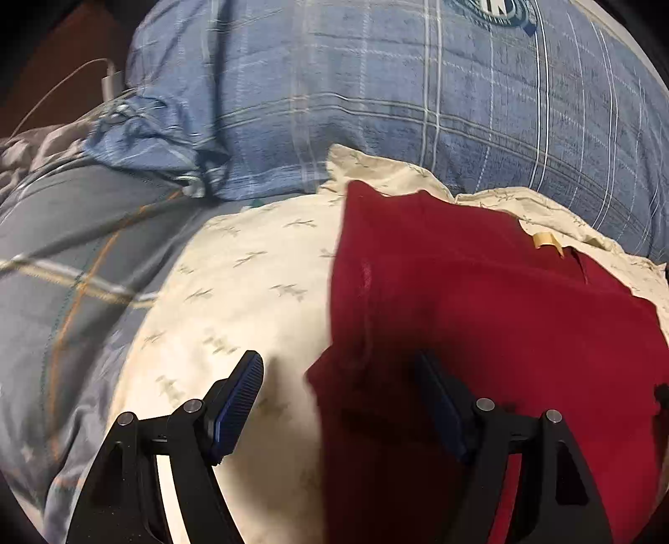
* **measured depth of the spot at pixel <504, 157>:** 233 mm.
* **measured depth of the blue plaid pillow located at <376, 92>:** 221 mm.
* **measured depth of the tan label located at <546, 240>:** 199 mm.
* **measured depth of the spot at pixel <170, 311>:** 179 mm.
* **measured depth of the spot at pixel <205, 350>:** 147 mm.
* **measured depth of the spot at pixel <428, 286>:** 133 mm.
